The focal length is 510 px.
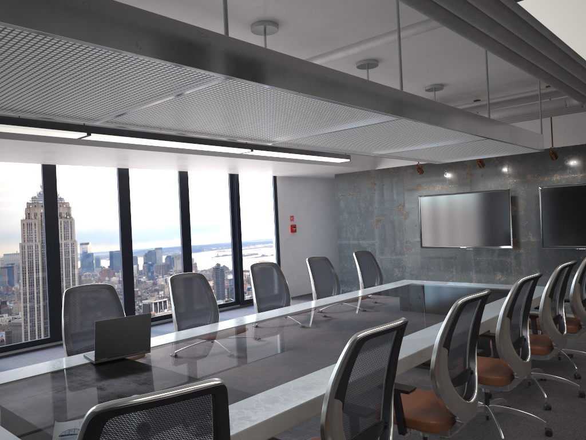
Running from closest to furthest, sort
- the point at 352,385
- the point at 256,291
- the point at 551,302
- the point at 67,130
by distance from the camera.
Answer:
the point at 352,385 → the point at 551,302 → the point at 67,130 → the point at 256,291

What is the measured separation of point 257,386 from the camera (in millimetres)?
2644

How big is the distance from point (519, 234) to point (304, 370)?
251 inches

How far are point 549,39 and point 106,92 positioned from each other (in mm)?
3131

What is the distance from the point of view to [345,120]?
146 inches

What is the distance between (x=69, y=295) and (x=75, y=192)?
3.98 m

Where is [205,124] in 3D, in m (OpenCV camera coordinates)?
(-0.62, -0.68, 3.61)

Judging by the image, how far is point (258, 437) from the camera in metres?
2.14

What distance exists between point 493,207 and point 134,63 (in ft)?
23.8

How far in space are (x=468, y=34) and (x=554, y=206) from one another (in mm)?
5174

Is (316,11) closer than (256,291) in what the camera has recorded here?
Yes

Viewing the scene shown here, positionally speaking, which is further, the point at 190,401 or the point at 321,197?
the point at 321,197

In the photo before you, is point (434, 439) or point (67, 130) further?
point (67, 130)

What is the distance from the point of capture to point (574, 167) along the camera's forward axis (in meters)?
7.58

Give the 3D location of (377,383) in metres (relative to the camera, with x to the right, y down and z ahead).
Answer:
(0.39, 0.75, 2.33)

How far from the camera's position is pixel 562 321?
14.4 feet

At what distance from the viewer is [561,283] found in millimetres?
4426

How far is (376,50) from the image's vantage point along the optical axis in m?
5.33

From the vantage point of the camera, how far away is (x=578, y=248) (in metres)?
7.46

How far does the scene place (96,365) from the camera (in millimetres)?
3194

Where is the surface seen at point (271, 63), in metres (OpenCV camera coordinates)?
(-0.11, -0.81, 2.62)

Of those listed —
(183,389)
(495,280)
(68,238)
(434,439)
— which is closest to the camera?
(183,389)

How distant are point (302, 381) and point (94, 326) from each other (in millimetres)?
2037
